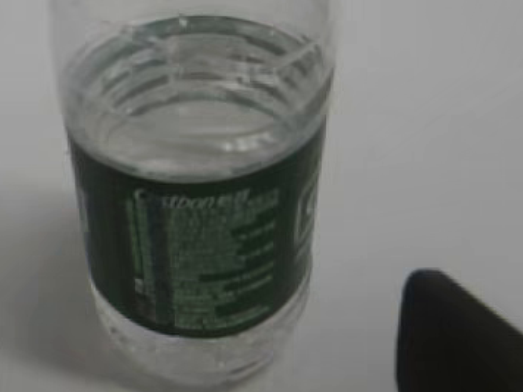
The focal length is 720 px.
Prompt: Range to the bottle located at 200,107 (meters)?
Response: 0.152m

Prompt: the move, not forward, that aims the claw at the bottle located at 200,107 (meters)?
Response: right 0.001m and up 0.023m

